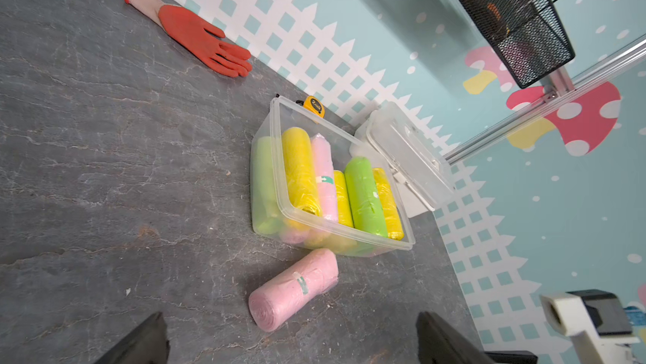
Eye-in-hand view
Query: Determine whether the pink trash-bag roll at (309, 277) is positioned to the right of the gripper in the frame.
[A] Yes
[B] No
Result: [A] Yes
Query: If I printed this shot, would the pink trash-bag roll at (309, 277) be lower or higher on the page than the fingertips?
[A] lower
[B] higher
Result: [B] higher
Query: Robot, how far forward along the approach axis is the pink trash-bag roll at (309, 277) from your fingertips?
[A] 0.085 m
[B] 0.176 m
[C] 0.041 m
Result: [B] 0.176 m
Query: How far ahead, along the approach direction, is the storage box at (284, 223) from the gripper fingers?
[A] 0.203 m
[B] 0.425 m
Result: [A] 0.203 m
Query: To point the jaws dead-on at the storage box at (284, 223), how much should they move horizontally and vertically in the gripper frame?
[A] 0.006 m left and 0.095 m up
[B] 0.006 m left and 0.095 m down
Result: [B] 0.006 m left and 0.095 m down
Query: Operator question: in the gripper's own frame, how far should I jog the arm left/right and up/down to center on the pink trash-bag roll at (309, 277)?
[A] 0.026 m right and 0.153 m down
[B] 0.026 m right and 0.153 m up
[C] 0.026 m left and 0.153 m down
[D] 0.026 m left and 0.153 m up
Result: [A] 0.026 m right and 0.153 m down
